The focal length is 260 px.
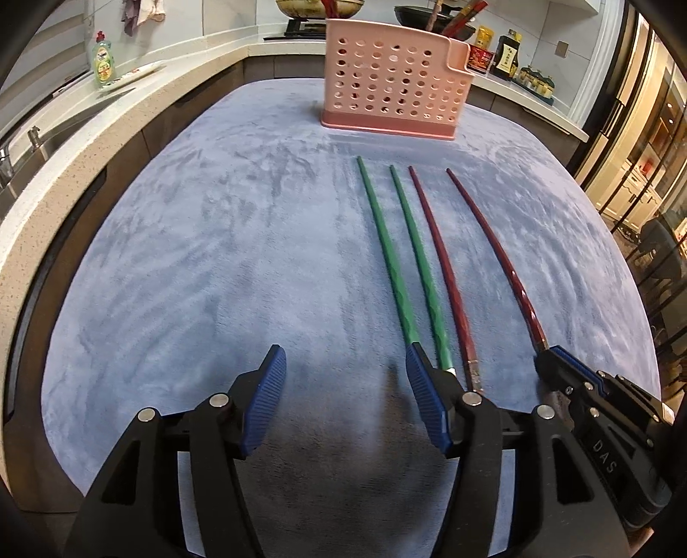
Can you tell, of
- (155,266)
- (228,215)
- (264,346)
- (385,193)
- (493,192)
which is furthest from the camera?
(493,192)

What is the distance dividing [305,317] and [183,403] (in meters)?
0.089

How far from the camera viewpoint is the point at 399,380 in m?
0.136

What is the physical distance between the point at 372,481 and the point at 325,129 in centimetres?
33.8

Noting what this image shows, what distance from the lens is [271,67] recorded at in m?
0.571

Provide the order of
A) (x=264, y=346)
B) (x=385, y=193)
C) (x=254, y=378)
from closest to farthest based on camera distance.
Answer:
(x=254, y=378) → (x=264, y=346) → (x=385, y=193)

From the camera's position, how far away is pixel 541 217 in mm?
234

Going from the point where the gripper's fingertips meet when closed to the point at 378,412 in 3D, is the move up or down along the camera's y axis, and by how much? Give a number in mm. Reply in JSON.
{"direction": "down", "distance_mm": 36}

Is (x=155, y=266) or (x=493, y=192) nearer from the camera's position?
(x=155, y=266)

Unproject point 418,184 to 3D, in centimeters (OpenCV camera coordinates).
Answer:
(7.0, -8.9, 23.2)

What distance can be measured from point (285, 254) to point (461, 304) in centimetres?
12.3

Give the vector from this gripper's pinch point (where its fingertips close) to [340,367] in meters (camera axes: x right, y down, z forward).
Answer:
(-0.002, 0.013, 0.008)

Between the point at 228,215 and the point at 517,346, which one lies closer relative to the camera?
the point at 517,346

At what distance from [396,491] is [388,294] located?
0.389ft

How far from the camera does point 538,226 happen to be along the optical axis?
0.729 feet

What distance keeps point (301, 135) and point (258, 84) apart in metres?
0.298

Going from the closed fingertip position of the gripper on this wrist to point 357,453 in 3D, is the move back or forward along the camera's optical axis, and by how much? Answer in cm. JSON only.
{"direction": "back", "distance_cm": 1.8}

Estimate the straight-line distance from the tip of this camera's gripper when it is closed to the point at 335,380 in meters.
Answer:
0.020

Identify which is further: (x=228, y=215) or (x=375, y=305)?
(x=228, y=215)

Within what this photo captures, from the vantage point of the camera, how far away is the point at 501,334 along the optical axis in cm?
15.5

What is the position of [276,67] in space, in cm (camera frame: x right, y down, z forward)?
(-20.0, -62.1, 57.2)

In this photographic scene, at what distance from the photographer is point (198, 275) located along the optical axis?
0.523 ft

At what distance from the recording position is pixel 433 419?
0.078 m

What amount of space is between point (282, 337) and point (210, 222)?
113 mm

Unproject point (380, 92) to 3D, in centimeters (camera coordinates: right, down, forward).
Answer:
(4.2, -21.6, 25.0)

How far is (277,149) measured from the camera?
0.251 metres

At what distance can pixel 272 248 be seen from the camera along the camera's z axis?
17.8 cm
